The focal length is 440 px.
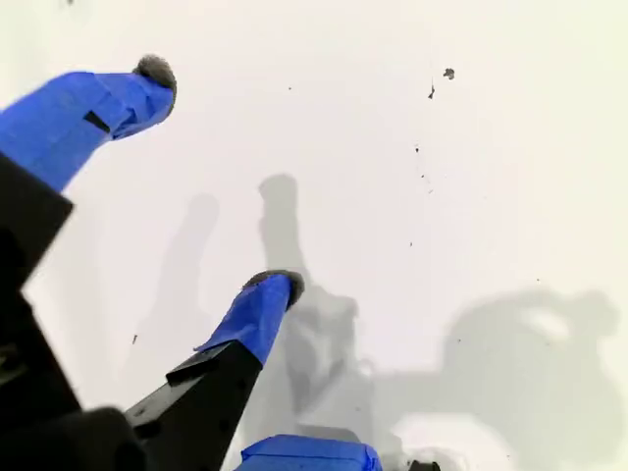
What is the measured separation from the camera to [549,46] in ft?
0.469

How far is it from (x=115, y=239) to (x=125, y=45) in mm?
100

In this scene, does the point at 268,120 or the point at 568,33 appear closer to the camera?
the point at 568,33

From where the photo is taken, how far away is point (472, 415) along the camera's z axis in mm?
158

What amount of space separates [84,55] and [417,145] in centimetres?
19.1

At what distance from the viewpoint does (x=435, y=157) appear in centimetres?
16.2

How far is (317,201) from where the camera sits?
0.606 feet

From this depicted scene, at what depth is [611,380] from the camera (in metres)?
0.138

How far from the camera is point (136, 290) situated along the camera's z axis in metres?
0.230

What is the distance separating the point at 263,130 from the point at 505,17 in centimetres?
10.1

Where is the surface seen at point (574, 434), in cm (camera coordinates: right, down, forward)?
(8.3, 6.4, 14.3)

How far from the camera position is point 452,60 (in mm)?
157

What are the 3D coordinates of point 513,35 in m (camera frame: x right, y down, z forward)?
(0.065, -0.066, 0.148)

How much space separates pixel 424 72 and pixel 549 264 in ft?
0.262

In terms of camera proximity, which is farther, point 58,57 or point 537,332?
point 58,57

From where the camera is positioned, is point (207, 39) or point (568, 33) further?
point (207, 39)

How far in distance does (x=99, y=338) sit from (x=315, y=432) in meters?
0.132

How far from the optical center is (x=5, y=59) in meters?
0.270

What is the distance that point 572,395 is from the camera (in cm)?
14.3

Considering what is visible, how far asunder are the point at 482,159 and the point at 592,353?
71 millimetres

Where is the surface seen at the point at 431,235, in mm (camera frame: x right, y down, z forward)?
(42, 0, 163)
